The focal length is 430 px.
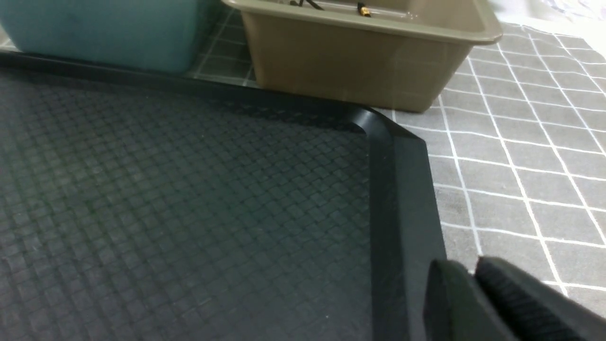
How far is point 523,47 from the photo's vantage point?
55.8cm

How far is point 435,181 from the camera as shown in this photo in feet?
1.134

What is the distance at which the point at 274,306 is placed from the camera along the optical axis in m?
0.238

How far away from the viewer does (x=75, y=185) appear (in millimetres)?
289

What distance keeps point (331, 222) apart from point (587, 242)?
0.190 metres

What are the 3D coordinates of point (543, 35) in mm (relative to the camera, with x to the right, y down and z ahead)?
(318, -196, 592)

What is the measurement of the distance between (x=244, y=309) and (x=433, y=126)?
0.839 feet

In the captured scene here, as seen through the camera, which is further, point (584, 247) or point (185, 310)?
point (584, 247)

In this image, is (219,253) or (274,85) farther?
(274,85)

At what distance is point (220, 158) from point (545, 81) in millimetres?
389

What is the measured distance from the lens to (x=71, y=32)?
0.381 metres

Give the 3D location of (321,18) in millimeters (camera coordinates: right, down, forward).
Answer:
(7, -123, 330)

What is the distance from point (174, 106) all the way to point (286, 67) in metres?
0.103

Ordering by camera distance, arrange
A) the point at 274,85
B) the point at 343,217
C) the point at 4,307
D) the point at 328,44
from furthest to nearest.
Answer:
the point at 274,85 > the point at 328,44 > the point at 343,217 > the point at 4,307

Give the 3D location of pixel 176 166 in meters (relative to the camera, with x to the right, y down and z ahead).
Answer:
(-0.098, -0.009, 0.313)

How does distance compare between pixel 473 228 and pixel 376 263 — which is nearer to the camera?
pixel 376 263

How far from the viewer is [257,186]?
30.8 centimetres

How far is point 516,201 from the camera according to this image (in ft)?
1.112

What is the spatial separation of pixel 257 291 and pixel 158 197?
3.89 inches

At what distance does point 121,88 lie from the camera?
14.86 inches

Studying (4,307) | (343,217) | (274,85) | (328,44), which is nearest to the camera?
(4,307)

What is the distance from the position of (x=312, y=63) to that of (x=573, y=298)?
10.37 inches

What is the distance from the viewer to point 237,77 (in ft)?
1.379
